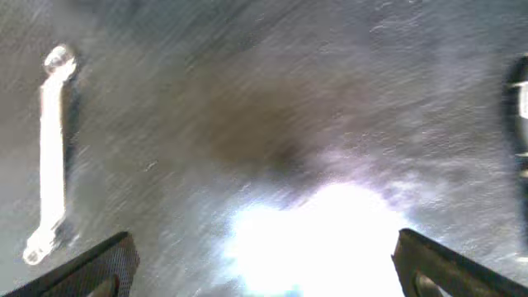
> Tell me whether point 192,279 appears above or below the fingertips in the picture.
below
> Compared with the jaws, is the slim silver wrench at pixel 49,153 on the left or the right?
left
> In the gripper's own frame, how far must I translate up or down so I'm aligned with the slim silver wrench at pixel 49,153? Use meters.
down by 0.044
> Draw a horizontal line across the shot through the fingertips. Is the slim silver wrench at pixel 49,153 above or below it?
above
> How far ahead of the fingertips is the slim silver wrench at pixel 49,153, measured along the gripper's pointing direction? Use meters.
0.146
